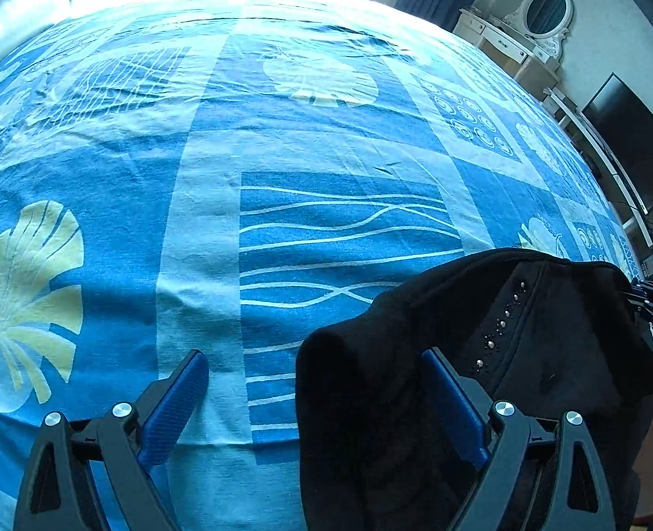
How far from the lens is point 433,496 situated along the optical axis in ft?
0.304

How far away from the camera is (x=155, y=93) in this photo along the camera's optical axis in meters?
0.179

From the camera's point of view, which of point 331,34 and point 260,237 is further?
point 331,34

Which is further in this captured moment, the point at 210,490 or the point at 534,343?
the point at 534,343

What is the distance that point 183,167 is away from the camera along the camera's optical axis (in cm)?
14.8

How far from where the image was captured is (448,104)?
311 millimetres

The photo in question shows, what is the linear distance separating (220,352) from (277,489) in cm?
6.6

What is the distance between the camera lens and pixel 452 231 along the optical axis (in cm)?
18.2

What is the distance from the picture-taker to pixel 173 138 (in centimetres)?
15.8

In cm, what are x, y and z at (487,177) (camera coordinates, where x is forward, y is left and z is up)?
(24.1, -16.4, 9.0)

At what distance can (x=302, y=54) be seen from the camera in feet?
0.878

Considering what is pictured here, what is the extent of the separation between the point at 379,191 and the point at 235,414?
0.509ft

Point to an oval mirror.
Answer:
(537,31)

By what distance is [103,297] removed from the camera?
0.102 m

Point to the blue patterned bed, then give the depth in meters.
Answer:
(269, 162), 0.166 meters

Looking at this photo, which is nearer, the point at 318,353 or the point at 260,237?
the point at 318,353

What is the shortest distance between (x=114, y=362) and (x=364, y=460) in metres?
0.118

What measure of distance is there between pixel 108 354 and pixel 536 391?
24.3 cm

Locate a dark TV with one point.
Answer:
(632,135)

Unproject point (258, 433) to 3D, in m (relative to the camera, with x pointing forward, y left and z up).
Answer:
(0.098, 0.028, -0.069)
